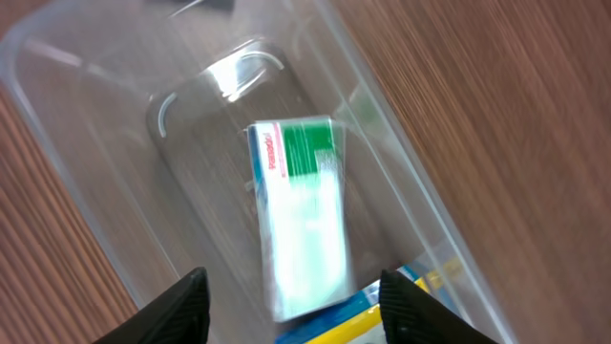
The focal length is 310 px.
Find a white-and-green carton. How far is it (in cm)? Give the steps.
Pixel: (296, 144)
Edge pixels: (294, 120), (315, 310)
Size in the image = √((315 - 294)² + (310 - 120)²) = 191 px
Physical size ≈ 12.7 cm
Depth = focal length · physical size / size in the image = 310 · 12.7 / 191 = 20.6 cm
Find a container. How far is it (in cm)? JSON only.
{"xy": [100, 56], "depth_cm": 22.2}
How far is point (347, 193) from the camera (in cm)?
23.3
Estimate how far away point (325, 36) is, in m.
0.231
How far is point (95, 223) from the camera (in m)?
0.224
